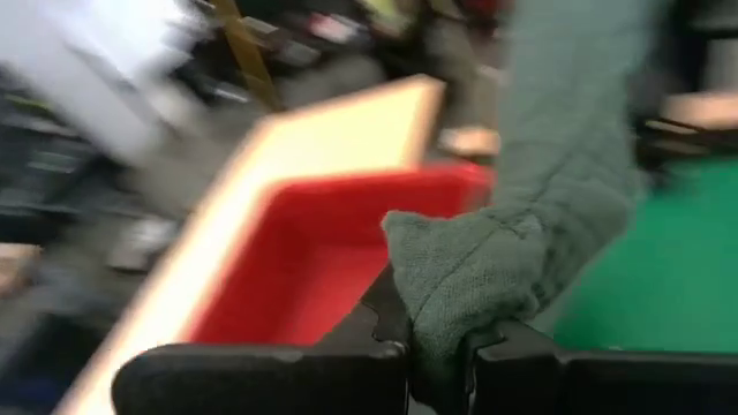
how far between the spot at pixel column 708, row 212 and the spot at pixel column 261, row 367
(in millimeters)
about 761 mm
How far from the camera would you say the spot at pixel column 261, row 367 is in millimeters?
about 35 mm
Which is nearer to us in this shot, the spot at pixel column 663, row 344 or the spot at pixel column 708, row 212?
the spot at pixel column 663, row 344
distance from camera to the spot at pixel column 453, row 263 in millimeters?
about 85 mm
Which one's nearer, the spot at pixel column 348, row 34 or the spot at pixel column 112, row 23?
the spot at pixel column 348, row 34
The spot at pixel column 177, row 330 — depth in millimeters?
about 923 mm
